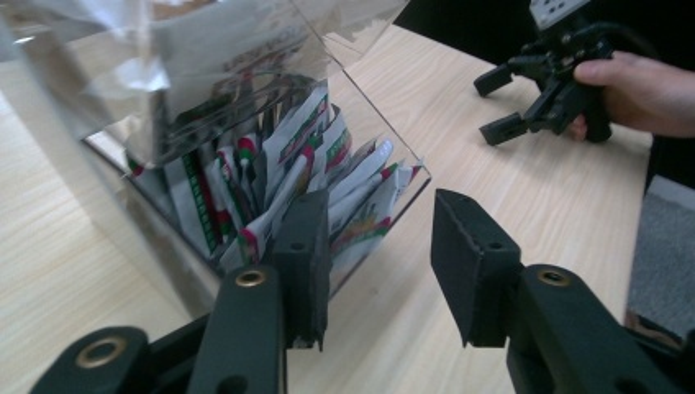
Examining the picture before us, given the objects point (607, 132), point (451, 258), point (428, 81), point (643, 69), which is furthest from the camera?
point (428, 81)

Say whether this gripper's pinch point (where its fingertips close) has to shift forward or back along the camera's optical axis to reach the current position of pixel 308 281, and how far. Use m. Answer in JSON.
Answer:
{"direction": "back", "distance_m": 0.037}

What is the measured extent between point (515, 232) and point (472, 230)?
0.24 meters

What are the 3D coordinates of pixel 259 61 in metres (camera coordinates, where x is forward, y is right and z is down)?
(0.107, -0.026, -0.041)

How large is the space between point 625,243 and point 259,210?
12.00 inches

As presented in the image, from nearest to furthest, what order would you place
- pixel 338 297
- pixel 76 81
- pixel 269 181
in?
pixel 76 81 → pixel 269 181 → pixel 338 297

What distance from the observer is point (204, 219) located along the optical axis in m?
0.17

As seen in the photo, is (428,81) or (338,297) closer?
(338,297)

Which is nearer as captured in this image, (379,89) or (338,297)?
(338,297)

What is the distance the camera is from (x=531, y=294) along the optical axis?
0.211 ft

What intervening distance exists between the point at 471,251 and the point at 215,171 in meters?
0.11

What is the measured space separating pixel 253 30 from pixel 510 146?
13.33 inches

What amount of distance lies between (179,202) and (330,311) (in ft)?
0.39

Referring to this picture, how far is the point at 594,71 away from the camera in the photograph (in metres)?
0.30

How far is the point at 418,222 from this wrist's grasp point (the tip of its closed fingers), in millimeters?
180

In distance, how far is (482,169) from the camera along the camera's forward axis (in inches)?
13.30

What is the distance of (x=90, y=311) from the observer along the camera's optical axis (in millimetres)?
210

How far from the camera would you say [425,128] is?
1.218 ft

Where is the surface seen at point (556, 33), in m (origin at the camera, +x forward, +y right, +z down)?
(0.312, 0.187, -0.144)

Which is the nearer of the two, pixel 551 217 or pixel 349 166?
pixel 349 166

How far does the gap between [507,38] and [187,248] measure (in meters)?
0.64

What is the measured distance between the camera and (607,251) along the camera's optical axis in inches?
11.28

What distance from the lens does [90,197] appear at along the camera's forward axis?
7.47 inches

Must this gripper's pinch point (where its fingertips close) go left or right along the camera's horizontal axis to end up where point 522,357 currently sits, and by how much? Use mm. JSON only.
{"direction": "right", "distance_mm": 24}

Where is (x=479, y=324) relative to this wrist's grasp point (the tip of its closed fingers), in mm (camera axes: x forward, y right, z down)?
(-33, 19, 22)

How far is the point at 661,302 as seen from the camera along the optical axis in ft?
3.38

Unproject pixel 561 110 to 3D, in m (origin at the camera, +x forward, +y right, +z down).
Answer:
(0.306, 0.187, -0.074)
